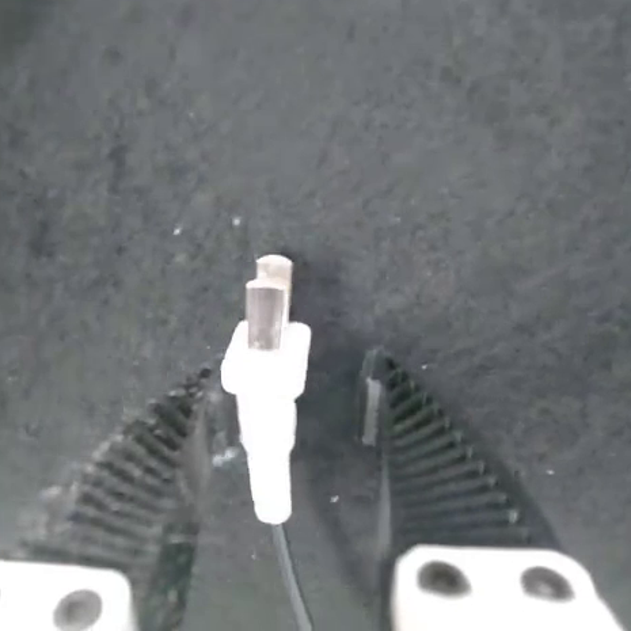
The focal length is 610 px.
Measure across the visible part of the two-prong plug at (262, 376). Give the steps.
Physical size ≈ 4.6 cm
Opposite edges: (250, 488), (276, 256)
Apparent size = √((276 - 250)² + (488 - 256)²) = 233 px
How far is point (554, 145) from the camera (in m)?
0.11
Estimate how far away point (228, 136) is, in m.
0.11
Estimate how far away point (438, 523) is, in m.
0.09
